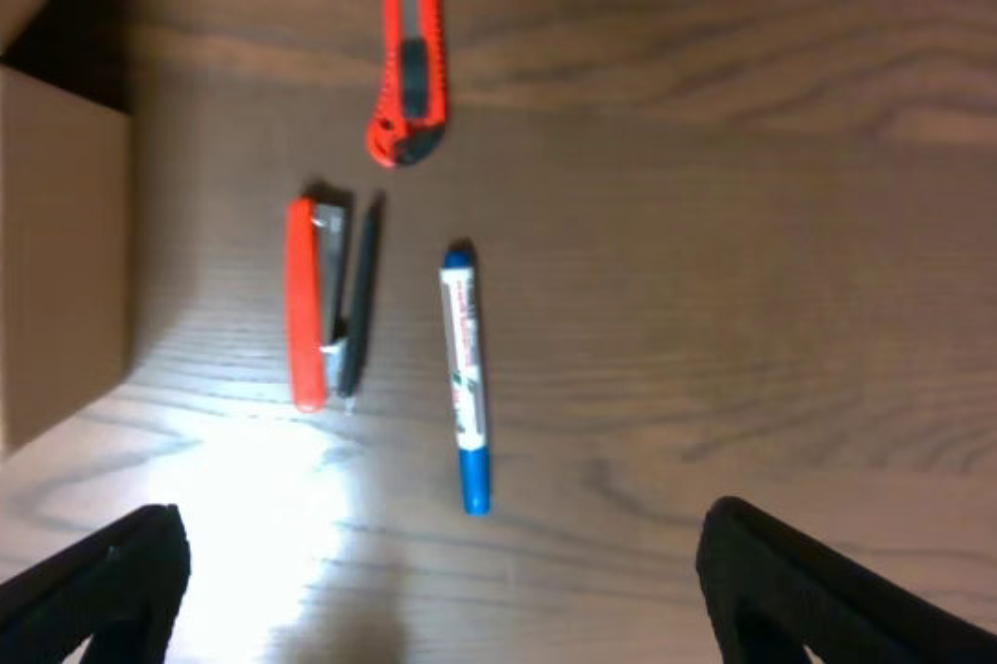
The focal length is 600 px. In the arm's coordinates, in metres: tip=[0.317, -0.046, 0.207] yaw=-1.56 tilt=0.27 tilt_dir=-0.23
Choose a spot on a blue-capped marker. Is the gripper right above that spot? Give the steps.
Blue-capped marker: pixel (458, 301)
Where the gripper would land: (413, 328)
Error right in the picture ≈ 0.022 m
Error up in the picture ≈ 0.016 m
Picture right, in the arm's axes = (cos(yaw), sin(yaw)) = (cos(-1.56), sin(-1.56)) = (0.011, -1.000)
Picture up, in the arm's axes = (-sin(yaw), cos(yaw)) = (1.000, 0.011)
Move = error right × picture right + error up × picture up = 0.022 × (0.011, -1.000) + 0.016 × (1.000, 0.011) = (0.016, -0.022) m
Goal = tip + move = (0.317, -0.046) + (0.016, -0.022) = (0.333, -0.068) m
Distance to move = √(0.016² + (-0.022)²) = 0.027 m
Lined up (within 0.02 m)? 0.027 ≥ 0.02, so no
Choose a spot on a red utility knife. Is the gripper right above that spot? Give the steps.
Red utility knife: pixel (405, 130)
Where the gripper would land: (413, 328)
Error right in the picture ≈ -0.004 m
Error up in the picture ≈ 0.097 m
Picture right, in the arm's axes = (cos(yaw), sin(yaw)) = (cos(-1.56), sin(-1.56)) = (0.011, -1.000)
Picture up, in the arm's axes = (-sin(yaw), cos(yaw)) = (1.000, 0.011)
Move = error right × picture right + error up × picture up = -0.004 × (0.011, -1.000) + 0.097 × (1.000, 0.011) = (0.097, 0.005) m
Goal = tip + move = (0.317, -0.046) + (0.097, 0.005) = (0.414, -0.041) m
Distance to move = √(0.097² + 0.005²) = 0.097 m
Lined up (within 0.02 m)? 0.097 ≥ 0.02, so no
